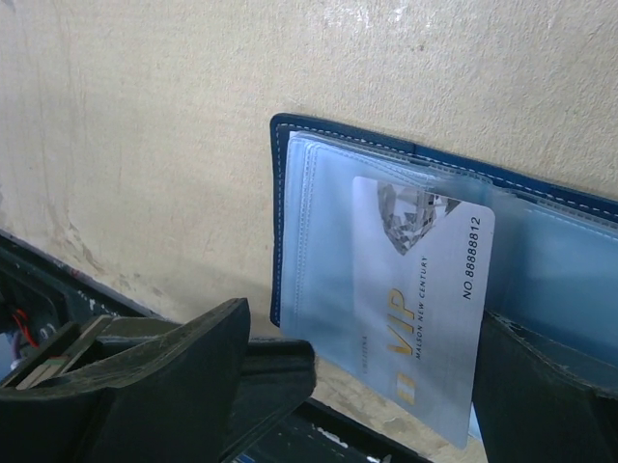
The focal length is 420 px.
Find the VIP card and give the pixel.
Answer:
(422, 299)

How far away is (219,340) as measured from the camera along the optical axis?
0.116m

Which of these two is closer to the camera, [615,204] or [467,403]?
[615,204]

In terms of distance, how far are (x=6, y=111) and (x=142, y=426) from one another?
31.2cm

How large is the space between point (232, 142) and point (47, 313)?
0.269 meters

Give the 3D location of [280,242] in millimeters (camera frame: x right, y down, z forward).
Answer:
(-11, 5, 179)

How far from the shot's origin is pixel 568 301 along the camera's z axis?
0.115 m

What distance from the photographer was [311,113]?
0.522 ft

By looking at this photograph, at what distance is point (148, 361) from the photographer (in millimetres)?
89

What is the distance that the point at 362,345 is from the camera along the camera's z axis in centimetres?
16.2

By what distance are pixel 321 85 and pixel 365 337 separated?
0.095 metres

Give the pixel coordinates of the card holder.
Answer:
[615,207]

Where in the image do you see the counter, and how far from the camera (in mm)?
(132, 145), 234 mm

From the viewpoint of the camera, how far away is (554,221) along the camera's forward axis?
0.113 metres

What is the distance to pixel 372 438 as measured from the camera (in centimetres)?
20.3

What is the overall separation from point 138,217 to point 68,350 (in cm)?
10.7

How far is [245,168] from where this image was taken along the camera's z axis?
19.0 cm

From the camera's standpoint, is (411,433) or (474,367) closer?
(474,367)

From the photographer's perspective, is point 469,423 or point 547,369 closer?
point 547,369

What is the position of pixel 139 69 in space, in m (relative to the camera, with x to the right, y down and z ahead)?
(-0.080, -0.077, 0.210)
